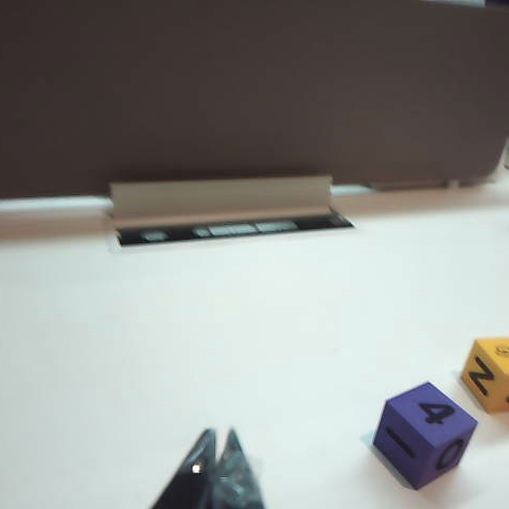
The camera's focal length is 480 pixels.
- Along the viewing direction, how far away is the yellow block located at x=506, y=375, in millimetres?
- about 429 millimetres
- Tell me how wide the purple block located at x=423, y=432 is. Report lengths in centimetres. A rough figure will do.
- about 7 centimetres
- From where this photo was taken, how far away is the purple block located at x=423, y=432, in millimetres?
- about 358 millimetres
